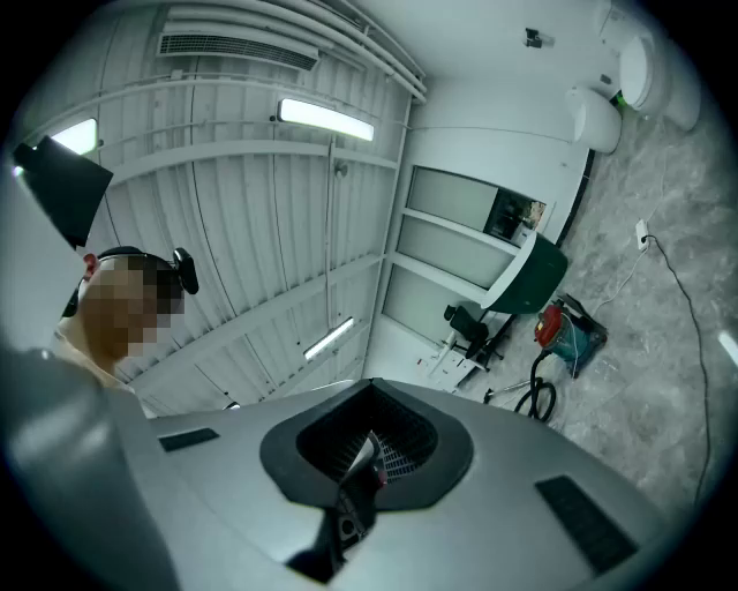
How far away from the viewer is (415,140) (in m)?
2.225

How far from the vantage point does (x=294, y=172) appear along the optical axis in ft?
4.948

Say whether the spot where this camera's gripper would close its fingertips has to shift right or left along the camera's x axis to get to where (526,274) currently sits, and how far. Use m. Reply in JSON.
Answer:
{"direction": "right", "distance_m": 1.814}

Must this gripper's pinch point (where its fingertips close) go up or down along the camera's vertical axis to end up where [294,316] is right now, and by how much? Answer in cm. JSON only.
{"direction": "down", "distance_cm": 28.6}

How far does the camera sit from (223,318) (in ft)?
5.127

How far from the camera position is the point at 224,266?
138.4cm

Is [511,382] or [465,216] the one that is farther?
[465,216]

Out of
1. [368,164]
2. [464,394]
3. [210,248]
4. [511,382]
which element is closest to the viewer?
[210,248]

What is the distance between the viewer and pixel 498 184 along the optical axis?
1.850 metres

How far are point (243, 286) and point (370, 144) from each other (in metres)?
2.483

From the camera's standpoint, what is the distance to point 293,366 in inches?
116.10

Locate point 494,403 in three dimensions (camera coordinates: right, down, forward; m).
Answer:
(1.478, 1.297, 1.610)

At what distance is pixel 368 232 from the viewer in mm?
3055

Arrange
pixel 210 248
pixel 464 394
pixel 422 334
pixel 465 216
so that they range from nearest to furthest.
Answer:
pixel 210 248, pixel 465 216, pixel 464 394, pixel 422 334

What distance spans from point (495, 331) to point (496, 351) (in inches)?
15.74

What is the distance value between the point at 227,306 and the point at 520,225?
399.8 centimetres

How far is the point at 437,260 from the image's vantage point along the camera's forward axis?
10.183 ft

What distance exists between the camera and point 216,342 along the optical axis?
56.58 inches

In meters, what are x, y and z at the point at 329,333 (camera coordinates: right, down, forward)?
(-0.691, 0.664, 2.904)

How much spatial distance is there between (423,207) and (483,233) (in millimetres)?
1132

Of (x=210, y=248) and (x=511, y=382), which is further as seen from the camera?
(x=511, y=382)

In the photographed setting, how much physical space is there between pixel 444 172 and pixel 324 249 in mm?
2295

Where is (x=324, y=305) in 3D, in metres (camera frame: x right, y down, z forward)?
(-0.778, 0.192, 2.955)

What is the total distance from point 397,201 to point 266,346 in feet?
10.667

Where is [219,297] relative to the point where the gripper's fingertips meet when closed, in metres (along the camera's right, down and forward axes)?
(-1.517, -0.023, 1.347)

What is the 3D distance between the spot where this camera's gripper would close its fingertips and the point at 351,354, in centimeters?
516.1

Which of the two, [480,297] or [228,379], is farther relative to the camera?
[480,297]
